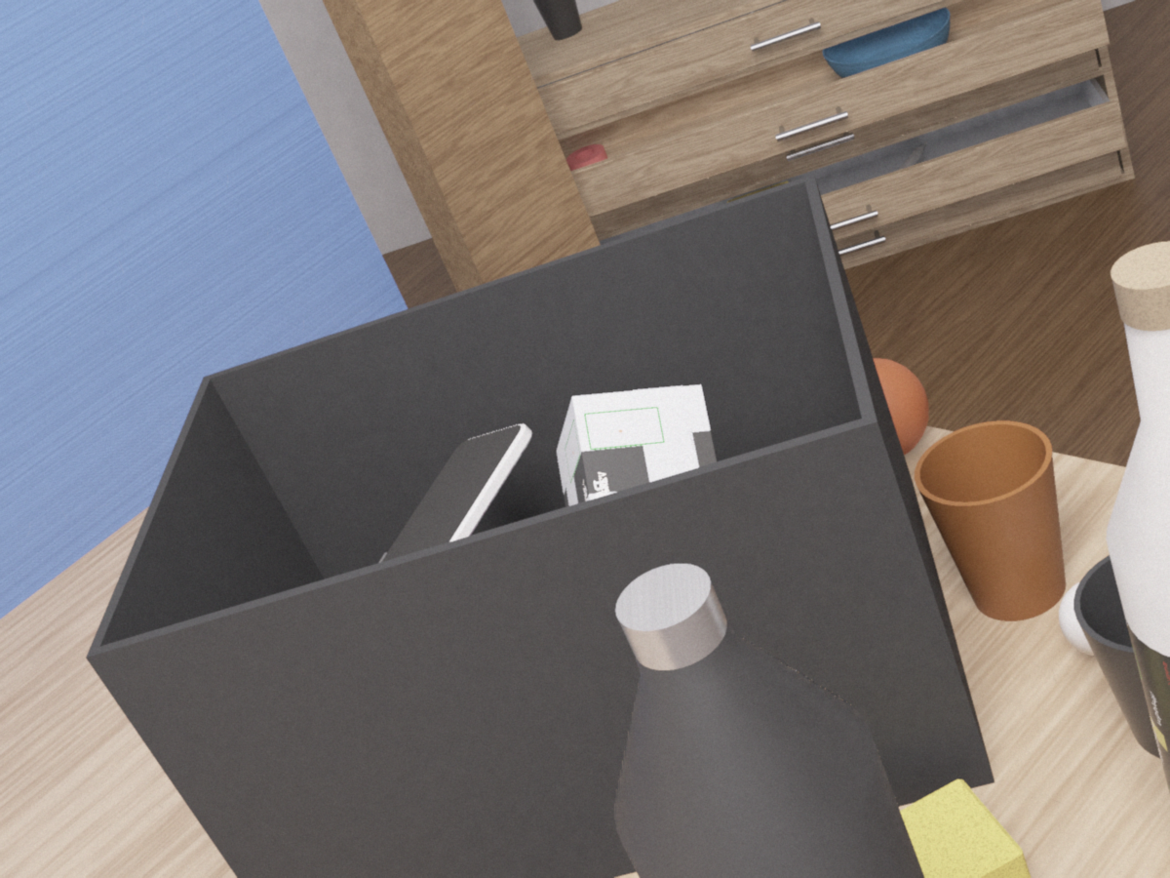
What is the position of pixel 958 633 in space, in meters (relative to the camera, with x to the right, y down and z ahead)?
(0.204, 0.106, 0.896)

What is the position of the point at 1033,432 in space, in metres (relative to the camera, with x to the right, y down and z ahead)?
(0.237, -0.003, 0.868)

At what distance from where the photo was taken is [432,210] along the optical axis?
2.26 metres

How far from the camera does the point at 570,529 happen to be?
2.374 feet

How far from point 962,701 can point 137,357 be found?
811mm

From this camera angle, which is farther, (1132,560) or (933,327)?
(933,327)

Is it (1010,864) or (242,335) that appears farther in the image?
(242,335)

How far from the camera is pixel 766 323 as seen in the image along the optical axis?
95.5 centimetres

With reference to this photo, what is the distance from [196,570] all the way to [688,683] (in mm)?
467

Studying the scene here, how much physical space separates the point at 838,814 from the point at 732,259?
0.48 metres

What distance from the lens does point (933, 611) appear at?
29.33 inches

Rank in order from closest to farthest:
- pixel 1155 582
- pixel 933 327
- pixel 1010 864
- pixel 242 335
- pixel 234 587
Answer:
pixel 1155 582
pixel 1010 864
pixel 234 587
pixel 242 335
pixel 933 327

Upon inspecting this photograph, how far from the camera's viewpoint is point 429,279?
3.24 metres

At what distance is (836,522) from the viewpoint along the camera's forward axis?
719 millimetres

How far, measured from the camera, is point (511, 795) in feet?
2.66

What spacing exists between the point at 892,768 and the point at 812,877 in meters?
0.31

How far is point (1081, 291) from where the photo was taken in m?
2.36

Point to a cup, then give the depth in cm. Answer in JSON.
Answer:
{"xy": [1001, 530], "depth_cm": 84.4}
